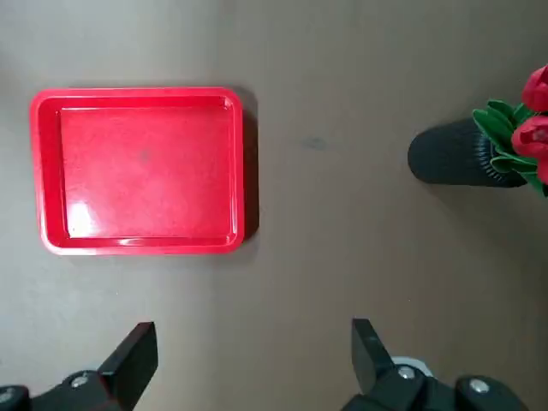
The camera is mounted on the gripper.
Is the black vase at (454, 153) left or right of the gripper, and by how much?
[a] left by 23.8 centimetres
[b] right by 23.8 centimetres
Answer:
b
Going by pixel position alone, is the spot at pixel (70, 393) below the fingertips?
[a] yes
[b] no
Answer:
a
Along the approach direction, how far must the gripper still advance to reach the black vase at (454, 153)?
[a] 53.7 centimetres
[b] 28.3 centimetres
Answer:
b
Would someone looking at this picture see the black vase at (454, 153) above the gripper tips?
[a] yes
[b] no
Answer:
a
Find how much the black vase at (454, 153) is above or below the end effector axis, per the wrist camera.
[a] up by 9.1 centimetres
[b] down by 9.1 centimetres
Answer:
a
